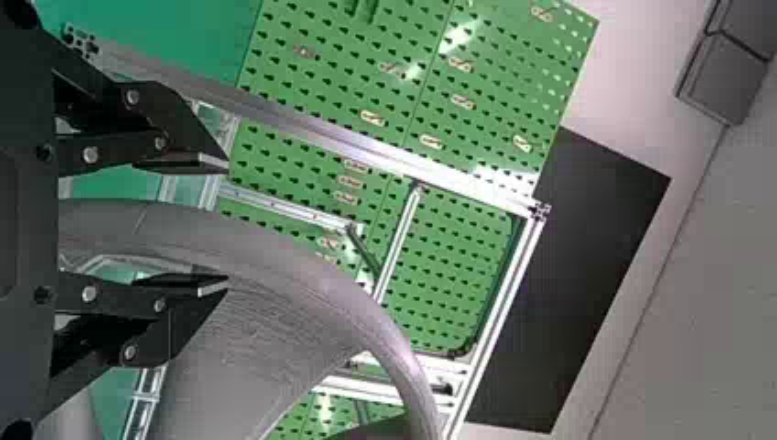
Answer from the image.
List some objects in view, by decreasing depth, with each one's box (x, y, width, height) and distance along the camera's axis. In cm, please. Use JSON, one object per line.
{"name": "black mat", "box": [467, 130, 204, 303], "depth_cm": 152.9}
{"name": "green perforated board", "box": [229, 0, 367, 354], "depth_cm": 124.2}
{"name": "aluminum profile frame", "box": [218, 182, 147, 53], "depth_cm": 113.1}
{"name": "aluminum profile frame", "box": [372, 185, 51, 119], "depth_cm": 77.5}
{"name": "aluminum profile frame", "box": [93, 38, 457, 402], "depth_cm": 43.0}
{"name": "gray fabric chair", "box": [60, 200, 380, 240], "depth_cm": 17.9}

